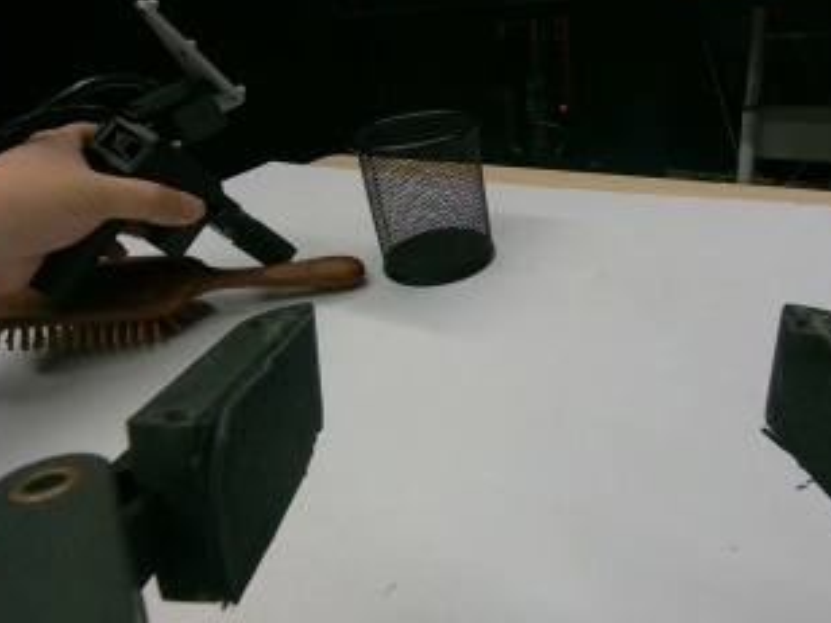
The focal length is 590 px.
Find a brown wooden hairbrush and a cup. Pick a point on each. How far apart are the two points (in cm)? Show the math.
Brown wooden hairbrush: pixel (138, 303), depth ≈ 36.3 cm
Cup: pixel (419, 149), depth ≈ 35.2 cm
Gap across the image ≈ 19.9 cm
Depth gap = 36.3 − 35.2 = 1.1 cm
Distance = √(gap across the image² + depth gap²) = √(19.9² + 1.1²) = 19.9 cm
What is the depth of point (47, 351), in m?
0.385
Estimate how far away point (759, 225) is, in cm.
41.5
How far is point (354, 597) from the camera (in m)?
0.207
